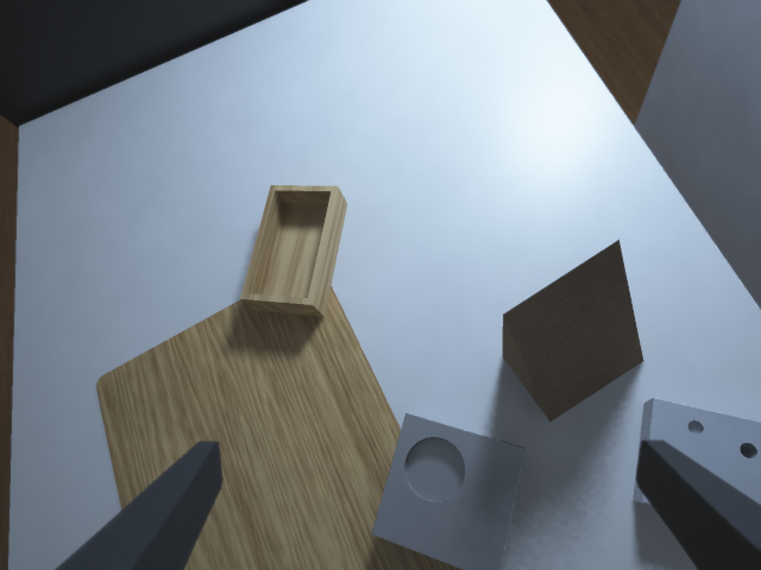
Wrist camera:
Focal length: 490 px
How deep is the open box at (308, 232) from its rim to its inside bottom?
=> ~2.2 cm
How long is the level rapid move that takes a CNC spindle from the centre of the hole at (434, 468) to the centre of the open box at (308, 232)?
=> ~19.7 cm
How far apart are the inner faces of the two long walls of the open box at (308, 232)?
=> ~5.0 cm
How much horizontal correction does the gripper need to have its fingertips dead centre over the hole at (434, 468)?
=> ~2.2 cm
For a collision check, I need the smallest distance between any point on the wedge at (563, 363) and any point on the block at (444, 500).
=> ~2.5 cm
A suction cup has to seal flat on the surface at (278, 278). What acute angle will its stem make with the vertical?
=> ~0°
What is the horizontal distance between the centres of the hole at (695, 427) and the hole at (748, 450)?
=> ~2.7 cm
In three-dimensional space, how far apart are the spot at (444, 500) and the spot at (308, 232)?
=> ~22.9 cm
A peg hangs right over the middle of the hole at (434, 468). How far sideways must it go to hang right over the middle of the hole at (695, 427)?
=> ~15.2 cm
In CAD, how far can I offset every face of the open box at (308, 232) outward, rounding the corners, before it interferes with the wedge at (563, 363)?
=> ~13.7 cm
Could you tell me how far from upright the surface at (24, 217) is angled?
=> ~90°
